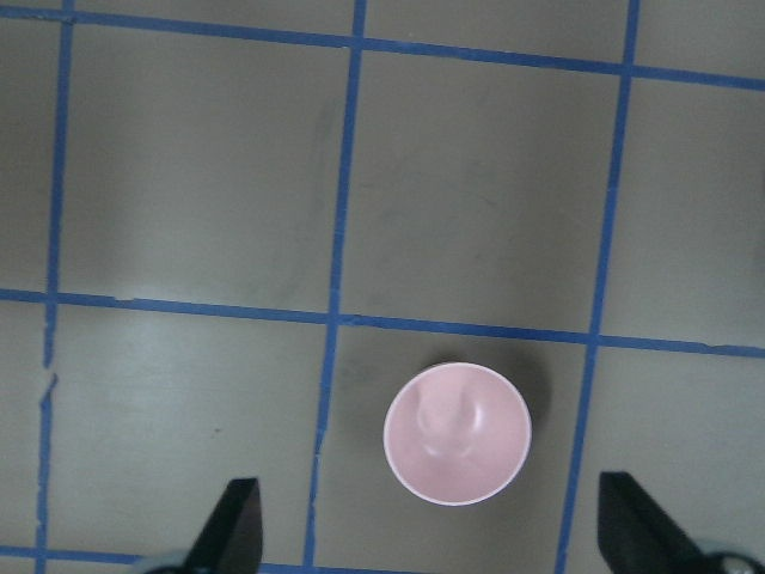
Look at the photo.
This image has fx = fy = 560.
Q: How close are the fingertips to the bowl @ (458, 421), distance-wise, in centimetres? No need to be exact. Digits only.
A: 35
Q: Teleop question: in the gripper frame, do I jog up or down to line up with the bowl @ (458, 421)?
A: down
